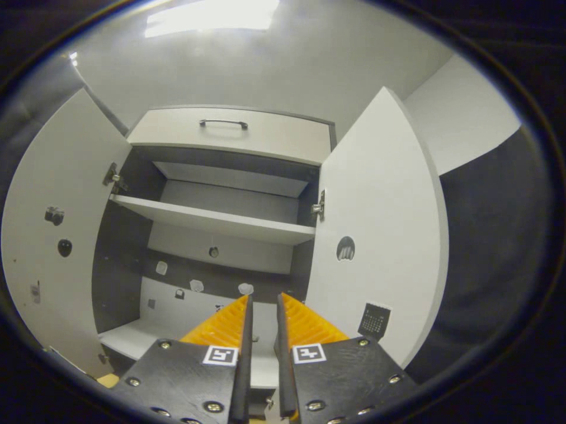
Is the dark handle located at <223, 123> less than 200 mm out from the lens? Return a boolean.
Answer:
False
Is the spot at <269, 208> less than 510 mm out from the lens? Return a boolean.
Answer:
False
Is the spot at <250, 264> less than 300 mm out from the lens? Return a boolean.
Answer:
False
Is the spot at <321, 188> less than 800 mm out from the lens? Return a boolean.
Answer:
True
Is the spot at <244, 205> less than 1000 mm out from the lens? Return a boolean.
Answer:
True
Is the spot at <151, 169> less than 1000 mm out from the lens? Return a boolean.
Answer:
True
